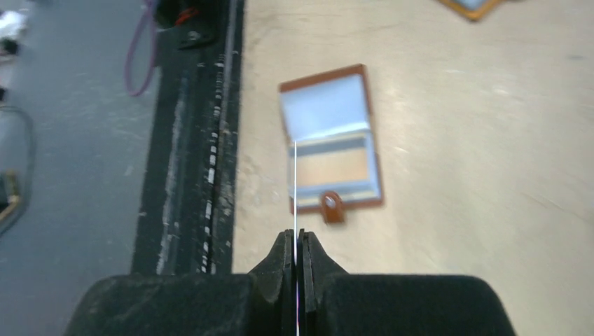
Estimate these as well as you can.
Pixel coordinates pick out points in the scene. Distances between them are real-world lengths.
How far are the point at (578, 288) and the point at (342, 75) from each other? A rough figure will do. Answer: Measured point to point, the point at (578, 288) and the point at (342, 75) are 285 millimeters apart.
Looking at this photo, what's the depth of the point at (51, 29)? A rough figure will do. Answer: The z-distance from the camera to the point at (51, 29) is 625 millimeters.
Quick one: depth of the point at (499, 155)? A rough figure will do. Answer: The distance between the camera and the point at (499, 155) comes out to 293 millimeters.
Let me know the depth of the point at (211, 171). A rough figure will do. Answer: The camera is separated from the point at (211, 171) by 401 millimeters.
